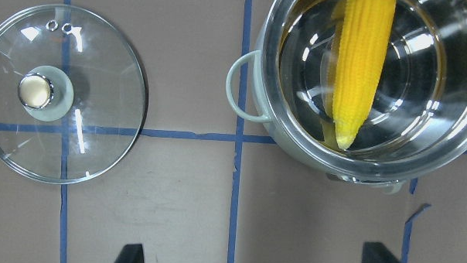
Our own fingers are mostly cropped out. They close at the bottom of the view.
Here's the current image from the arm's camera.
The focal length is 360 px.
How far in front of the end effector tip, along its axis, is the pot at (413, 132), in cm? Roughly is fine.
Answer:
The pot at (413, 132) is 26 cm ahead.
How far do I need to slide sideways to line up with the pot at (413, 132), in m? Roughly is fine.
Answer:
My estimate is 0.19 m right.
